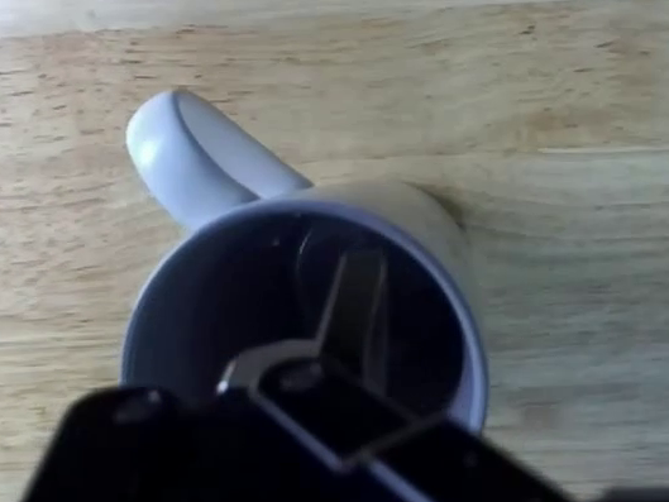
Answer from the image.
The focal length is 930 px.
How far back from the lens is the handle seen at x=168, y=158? 23.6 cm.
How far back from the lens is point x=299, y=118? 33.5 cm.
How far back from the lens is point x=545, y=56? 31.5 cm.
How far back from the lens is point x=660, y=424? 33.2 cm.
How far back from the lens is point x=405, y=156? 33.0 cm.
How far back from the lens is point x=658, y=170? 31.5 cm.
